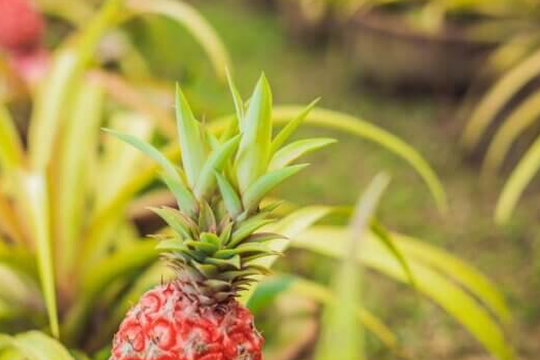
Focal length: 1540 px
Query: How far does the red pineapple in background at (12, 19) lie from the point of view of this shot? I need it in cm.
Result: 194.4 cm
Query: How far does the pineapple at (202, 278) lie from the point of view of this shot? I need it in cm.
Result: 92.7 cm
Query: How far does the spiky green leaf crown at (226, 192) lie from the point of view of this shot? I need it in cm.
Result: 88.8 cm
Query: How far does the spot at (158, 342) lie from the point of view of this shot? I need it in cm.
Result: 93.2 cm
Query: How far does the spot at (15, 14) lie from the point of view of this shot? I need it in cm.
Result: 194.6 cm
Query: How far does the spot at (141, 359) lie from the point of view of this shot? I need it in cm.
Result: 93.8 cm
